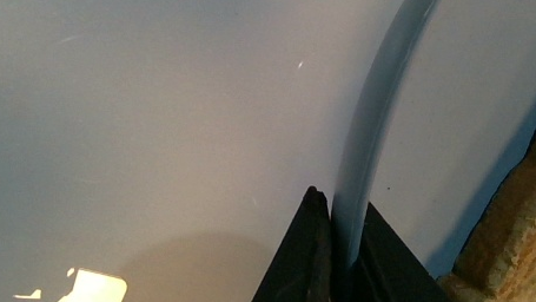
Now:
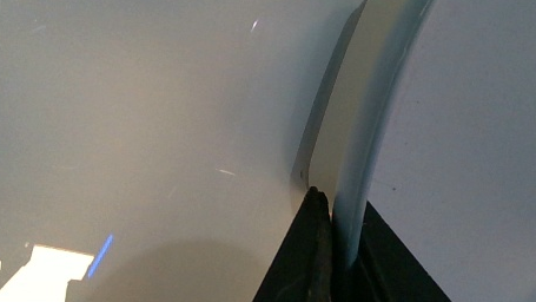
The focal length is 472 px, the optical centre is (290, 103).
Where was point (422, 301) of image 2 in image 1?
on the gripper
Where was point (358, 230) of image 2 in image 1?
on the gripper
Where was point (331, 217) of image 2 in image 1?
on the gripper
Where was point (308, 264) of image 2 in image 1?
on the gripper
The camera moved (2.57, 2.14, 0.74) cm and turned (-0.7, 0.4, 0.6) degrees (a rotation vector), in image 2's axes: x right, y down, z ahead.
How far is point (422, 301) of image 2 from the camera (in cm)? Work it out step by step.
In image 1: it moves with the camera, so can't triangulate
Depth by eye ≈ 6.9 cm
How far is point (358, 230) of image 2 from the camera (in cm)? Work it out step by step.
In image 1: it moves with the camera, so can't triangulate
Depth by eye ≈ 8.3 cm
